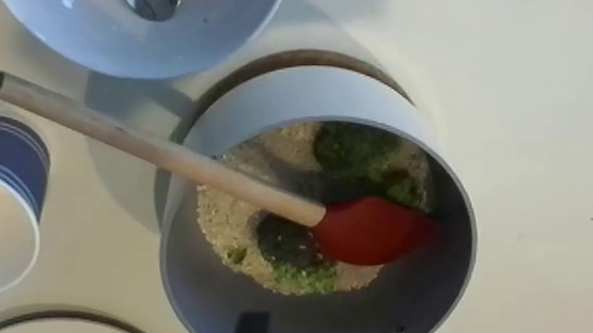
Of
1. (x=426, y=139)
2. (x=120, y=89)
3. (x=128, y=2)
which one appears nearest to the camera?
(x=426, y=139)

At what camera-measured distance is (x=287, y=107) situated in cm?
45.4

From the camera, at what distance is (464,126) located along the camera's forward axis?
23.23 inches

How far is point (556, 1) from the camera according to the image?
0.552 m

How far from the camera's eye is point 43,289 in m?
0.616

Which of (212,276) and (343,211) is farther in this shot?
(212,276)

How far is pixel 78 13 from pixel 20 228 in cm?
13.7

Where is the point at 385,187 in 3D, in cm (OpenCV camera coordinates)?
(6.4, 1.5, 56.1)

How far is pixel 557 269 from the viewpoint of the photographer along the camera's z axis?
658mm

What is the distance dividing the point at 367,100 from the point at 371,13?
3.78 inches

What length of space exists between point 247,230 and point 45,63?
0.178 meters

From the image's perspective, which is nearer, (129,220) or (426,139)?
(426,139)

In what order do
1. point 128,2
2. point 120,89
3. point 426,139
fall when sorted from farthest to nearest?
point 120,89
point 128,2
point 426,139

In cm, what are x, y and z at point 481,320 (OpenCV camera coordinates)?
(16.4, 13.7, 67.8)

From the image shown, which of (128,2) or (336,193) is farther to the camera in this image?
(336,193)

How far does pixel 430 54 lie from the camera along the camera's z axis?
563 millimetres

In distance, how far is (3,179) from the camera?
46.1cm

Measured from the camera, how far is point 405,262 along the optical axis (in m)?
0.593

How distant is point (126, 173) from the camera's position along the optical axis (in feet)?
1.897

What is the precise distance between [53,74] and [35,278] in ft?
0.543

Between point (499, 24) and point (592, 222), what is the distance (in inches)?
7.76

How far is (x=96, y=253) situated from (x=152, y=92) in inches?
5.44

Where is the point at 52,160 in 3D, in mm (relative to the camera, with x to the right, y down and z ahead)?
(-173, -3, 571)
